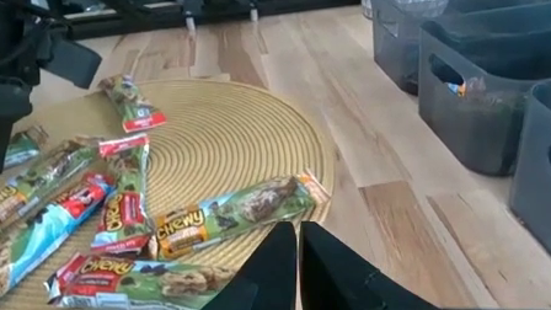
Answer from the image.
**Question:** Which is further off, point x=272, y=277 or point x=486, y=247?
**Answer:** Point x=486, y=247, I'd say.

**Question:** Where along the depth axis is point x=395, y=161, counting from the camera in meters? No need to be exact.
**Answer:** Roughly 0.33 m.

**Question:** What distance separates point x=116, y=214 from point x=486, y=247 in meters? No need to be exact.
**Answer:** I'd say 0.24 m.

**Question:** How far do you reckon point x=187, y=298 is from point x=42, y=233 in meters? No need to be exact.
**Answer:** Best guess: 0.12 m.

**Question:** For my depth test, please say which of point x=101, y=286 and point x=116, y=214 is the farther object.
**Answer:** Point x=116, y=214 is the more distant one.

